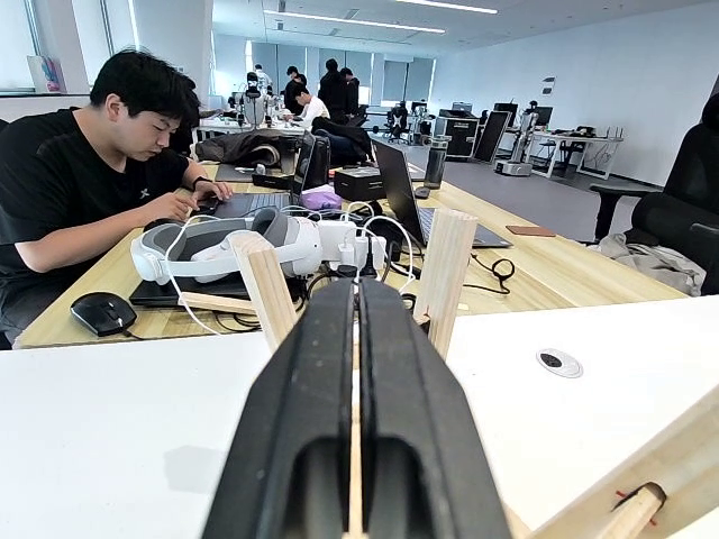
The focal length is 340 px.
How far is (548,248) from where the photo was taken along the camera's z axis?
36.82 inches

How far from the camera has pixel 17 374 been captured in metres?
0.392

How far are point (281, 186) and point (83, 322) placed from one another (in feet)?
3.193

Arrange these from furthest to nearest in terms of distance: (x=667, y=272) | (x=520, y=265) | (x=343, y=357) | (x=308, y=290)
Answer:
(x=667, y=272) > (x=520, y=265) > (x=308, y=290) > (x=343, y=357)

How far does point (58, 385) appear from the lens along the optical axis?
1.257ft

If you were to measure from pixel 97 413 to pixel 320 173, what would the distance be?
3.108ft

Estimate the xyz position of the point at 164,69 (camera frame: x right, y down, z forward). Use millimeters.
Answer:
(-476, -516, 843)

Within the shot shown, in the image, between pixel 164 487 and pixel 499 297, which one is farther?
pixel 499 297

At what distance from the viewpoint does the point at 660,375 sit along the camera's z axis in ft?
1.543

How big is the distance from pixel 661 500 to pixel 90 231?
3.290ft

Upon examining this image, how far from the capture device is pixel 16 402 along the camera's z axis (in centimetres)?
35.9

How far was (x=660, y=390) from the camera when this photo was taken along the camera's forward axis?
0.445 metres

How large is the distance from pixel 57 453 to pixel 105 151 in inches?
32.59

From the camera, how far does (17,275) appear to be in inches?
32.25

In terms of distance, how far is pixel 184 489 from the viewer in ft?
0.967

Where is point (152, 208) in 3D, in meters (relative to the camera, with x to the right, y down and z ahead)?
(-0.530, -0.180, 0.885)

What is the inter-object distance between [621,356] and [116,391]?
673 mm

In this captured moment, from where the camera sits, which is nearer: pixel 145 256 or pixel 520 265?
pixel 145 256

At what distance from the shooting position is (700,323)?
0.602m

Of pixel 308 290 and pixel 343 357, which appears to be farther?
pixel 308 290

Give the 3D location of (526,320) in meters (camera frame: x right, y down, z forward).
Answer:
(0.286, 0.072, 0.576)

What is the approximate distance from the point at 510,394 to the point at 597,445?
0.308 feet

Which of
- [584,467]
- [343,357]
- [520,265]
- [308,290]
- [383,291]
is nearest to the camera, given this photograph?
[343,357]
